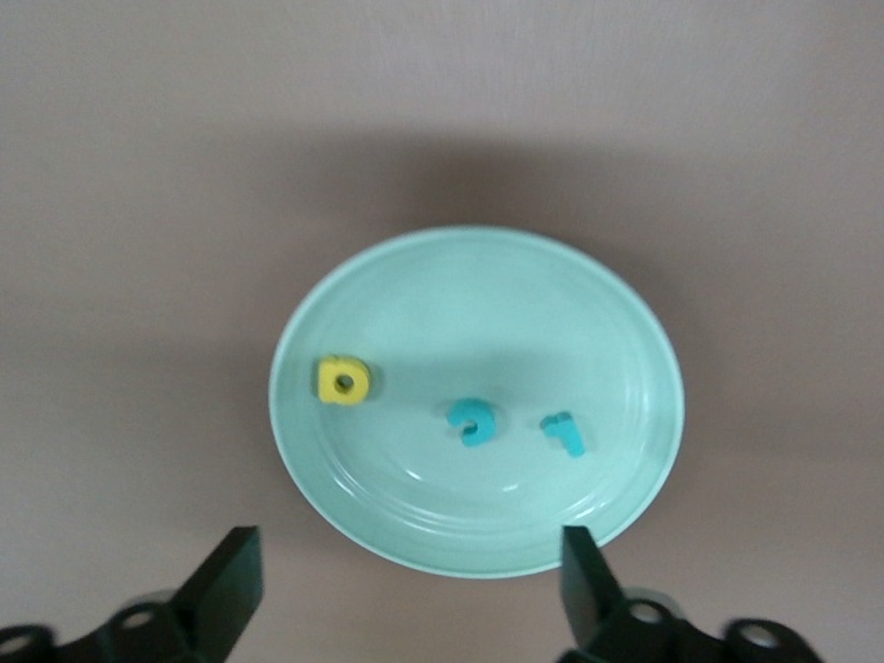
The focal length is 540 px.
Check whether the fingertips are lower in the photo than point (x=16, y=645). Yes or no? no
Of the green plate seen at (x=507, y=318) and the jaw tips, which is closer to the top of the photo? the green plate seen at (x=507, y=318)
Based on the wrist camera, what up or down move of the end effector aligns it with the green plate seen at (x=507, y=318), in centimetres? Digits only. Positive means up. 6.3
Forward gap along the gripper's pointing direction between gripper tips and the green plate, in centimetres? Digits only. 9.9
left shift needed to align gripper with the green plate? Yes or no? no
